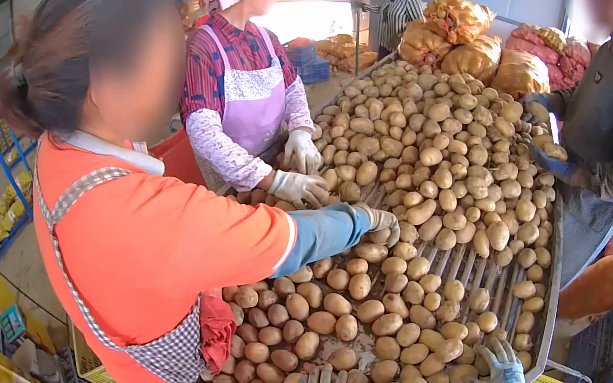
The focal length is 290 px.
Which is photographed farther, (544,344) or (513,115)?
(513,115)

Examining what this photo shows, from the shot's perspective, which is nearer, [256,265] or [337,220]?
[256,265]

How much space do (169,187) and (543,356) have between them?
746 mm

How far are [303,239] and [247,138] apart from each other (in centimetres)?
51.9

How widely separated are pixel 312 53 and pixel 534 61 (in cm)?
279.6

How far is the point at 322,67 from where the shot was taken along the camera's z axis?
11.513 ft

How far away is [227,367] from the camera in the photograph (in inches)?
20.00

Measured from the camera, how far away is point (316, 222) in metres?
0.48

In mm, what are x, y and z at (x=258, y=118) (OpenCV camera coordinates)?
(-152, -221, 850)

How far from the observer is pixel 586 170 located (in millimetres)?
506

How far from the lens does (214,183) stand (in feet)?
3.19

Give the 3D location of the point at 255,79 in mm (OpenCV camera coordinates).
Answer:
(-156, -324, 781)

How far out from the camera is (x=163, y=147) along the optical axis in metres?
1.39

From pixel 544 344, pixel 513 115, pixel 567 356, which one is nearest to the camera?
pixel 544 344

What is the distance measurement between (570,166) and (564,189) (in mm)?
147

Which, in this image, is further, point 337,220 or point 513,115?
point 513,115

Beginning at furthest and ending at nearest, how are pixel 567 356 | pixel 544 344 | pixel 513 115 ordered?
pixel 567 356
pixel 513 115
pixel 544 344

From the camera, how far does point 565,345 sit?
90.4 cm

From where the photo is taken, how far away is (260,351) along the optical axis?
52.4cm

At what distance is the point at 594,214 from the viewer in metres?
0.53

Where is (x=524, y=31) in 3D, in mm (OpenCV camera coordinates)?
(2220, -1817, 2023)

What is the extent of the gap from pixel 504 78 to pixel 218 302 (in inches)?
56.20

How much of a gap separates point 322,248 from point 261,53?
654 millimetres
